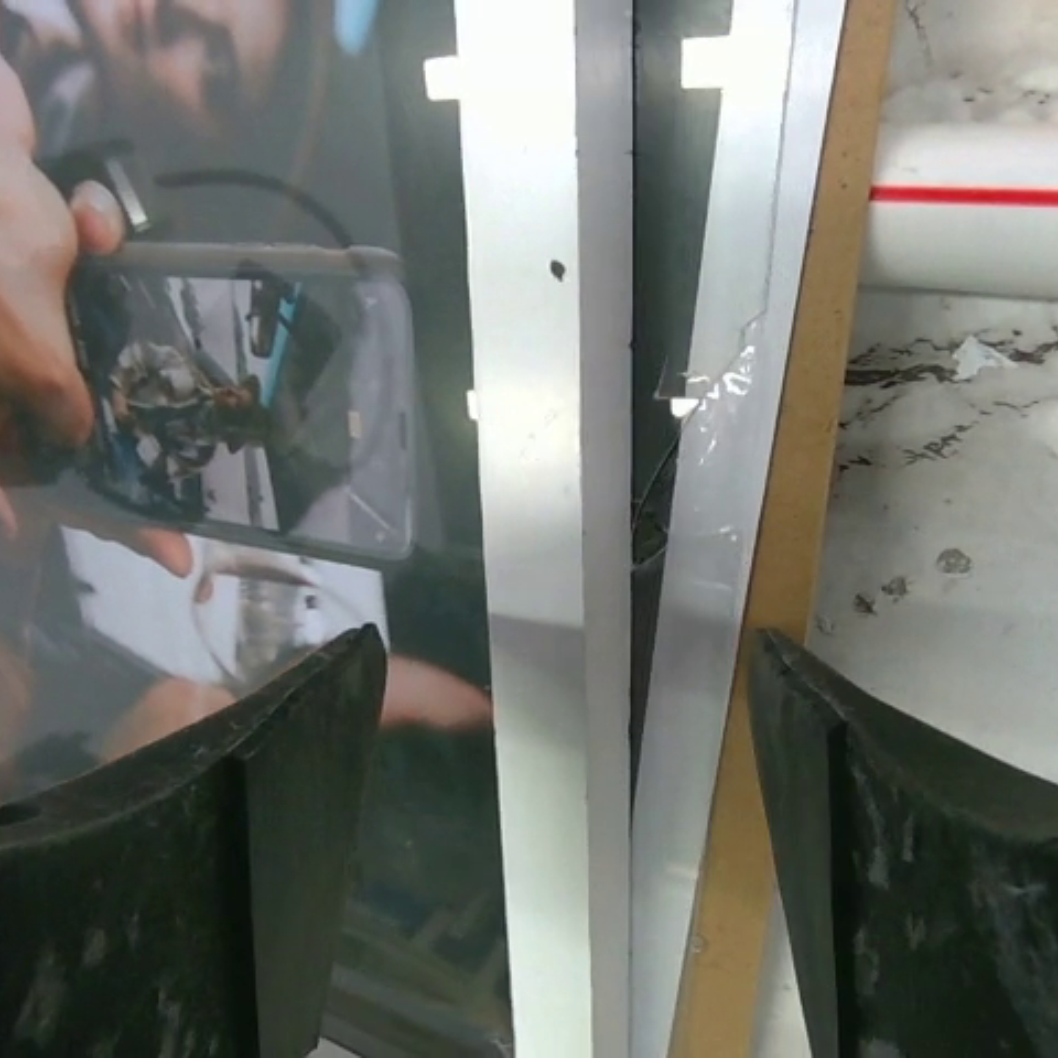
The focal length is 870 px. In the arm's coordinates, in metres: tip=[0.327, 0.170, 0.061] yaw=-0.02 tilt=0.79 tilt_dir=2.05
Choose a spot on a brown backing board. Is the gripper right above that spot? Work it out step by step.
Brown backing board: at (713, 1026)
Going straight down, the gripper lands at: (578, 638)
Gap right in the image ≈ 0.015 m
Gap up in the image ≈ -0.100 m
Image right, in the arm's axes = (cos(yaw), sin(yaw)) = (cos(-0.02), sin(-0.02)) = (1.000, -0.020)
Image up, in the arm's axes = (-sin(yaw), cos(yaw)) = (0.020, 1.000)
Move = gap right * image right + gap up * image up = 0.015 * (1.000, -0.020) + (-0.100) * (0.020, 1.000) = (0.013, -0.100) m
Target = tip + move = (0.327, 0.170) + (0.013, -0.100) = (0.340, 0.070) m
Distance to move = sqrt(0.013^2 + (-0.100)^2) = 0.101 m
Lined up (within 0.02 m)? 0.101 >= 0.02, so no
